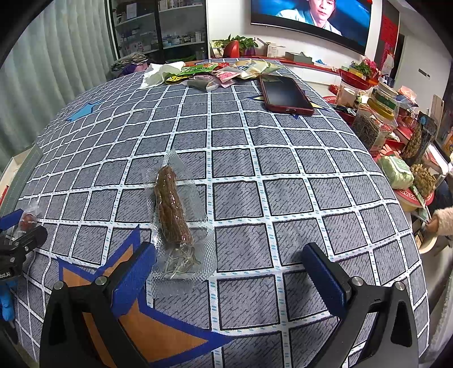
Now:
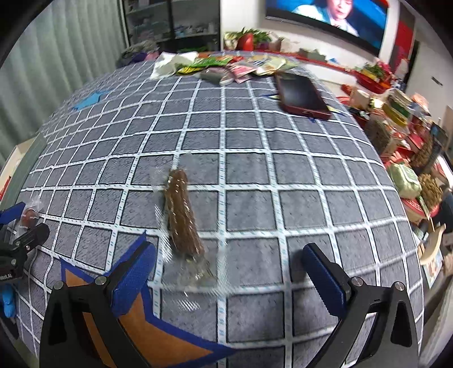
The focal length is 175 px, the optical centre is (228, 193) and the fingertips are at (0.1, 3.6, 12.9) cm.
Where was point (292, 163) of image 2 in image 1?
[275, 156]
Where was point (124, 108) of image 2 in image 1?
[117, 116]
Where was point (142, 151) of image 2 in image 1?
[134, 154]
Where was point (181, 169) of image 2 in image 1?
[169, 167]
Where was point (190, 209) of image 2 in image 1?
[177, 201]
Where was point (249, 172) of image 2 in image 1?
[235, 166]
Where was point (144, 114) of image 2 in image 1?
[136, 121]
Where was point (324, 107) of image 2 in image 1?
[307, 104]
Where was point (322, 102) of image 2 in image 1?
[306, 100]
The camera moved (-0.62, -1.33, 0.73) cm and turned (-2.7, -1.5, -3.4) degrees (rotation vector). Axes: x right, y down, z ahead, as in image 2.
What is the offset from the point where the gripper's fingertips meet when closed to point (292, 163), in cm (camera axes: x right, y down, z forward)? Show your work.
Same point in image 1: (275, 156)
Lens distortion: small
Without the rotation = (275, 156) rotated by (2.7, 1.5, 3.4) degrees = (283, 150)
Shift in y = 150 − 163 = -13 px
Pixels from centre = 150 − 193 = -43 px
Depth = (focal length × move down − pixels from centre × move ahead) / shift = (175 × (-1.33) − (-43) × 0.73) / (-13) = (-232.75 − (-31.39)) / (-13) = -201.36 / (-13) = 15.5 cm
Right of the camera ≈ 6.0 cm
Down from the camera ≈ -2.8 cm
From the fingertips = (right, down, depth) − fingertips = (6.0, -2.8, 15.5) − (0.1, 3.6, 12.9) = (5.9, -6.4, 2.6) cm
Between the fingers? no
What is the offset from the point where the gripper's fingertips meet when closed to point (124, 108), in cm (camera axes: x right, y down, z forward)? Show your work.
Same point in image 1: (117, 116)
Lens distortion: too large to triangulate
Depth by eye ≈ 21.9 cm
Right of the camera ≈ -16.4 cm
Down from the camera ≈ -13.6 cm
From the fingertips = (right, down, depth) − fingertips = (-16.4, -13.6, 21.9) − (0.1, 3.6, 12.9) = (-16.5, -17.2, 9.0) cm
Between the fingers? no
